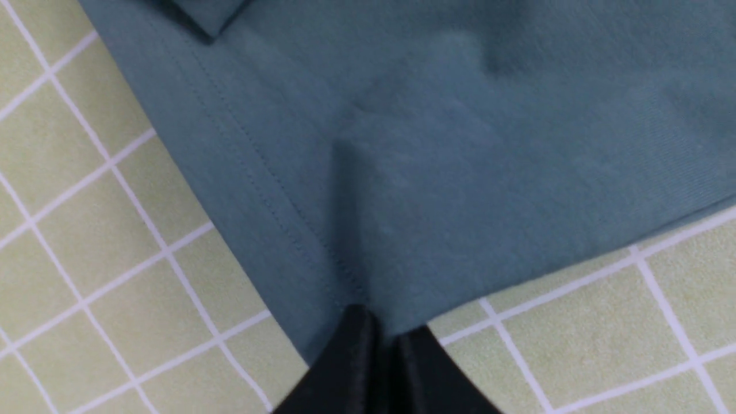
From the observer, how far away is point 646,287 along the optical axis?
159 mm

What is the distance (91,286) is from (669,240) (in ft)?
0.67

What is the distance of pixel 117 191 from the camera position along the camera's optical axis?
19.1 cm

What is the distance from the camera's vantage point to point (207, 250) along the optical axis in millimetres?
189

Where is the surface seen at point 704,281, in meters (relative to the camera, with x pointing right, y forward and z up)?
(0.098, 0.154, -0.020)

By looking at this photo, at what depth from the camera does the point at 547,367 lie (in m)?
0.17

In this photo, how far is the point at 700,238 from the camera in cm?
15.3

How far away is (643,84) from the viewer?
0.410 feet

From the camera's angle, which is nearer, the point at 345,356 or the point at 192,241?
the point at 345,356

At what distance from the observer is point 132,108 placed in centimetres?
18.2

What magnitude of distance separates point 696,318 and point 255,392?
15.3cm

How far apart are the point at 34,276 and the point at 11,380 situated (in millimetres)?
54

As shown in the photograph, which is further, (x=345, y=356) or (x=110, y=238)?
(x=110, y=238)

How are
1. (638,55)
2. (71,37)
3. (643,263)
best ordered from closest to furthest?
(638,55) → (643,263) → (71,37)

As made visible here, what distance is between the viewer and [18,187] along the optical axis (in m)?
0.20

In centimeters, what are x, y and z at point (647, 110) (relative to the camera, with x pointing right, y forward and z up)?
(6.6, 12.5, 2.5)

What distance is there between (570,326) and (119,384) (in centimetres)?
17.5

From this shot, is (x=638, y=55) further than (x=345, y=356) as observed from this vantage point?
Yes

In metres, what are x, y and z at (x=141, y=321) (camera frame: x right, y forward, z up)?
(-0.089, 0.203, -0.042)

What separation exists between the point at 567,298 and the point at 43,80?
196mm

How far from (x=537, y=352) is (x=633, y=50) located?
0.321 ft

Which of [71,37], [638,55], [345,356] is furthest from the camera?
[71,37]

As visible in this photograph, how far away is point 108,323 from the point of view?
207mm
